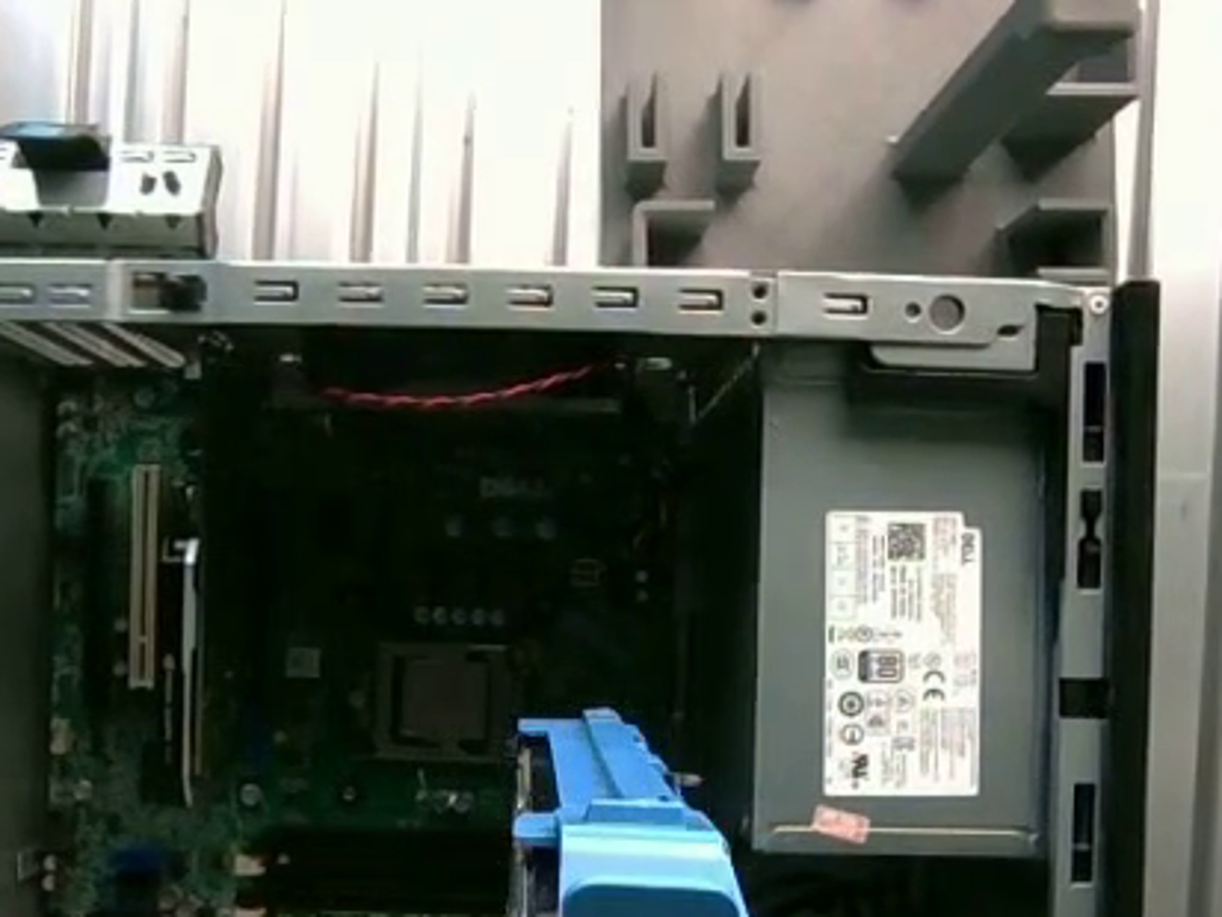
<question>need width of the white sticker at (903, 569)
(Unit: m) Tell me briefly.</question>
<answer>The white sticker at (903, 569): about 0.041 m.</answer>
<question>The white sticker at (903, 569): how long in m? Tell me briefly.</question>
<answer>0.077 m.</answer>
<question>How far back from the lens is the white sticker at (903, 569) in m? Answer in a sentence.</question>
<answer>The white sticker at (903, 569) sits about 0.318 m away.</answer>
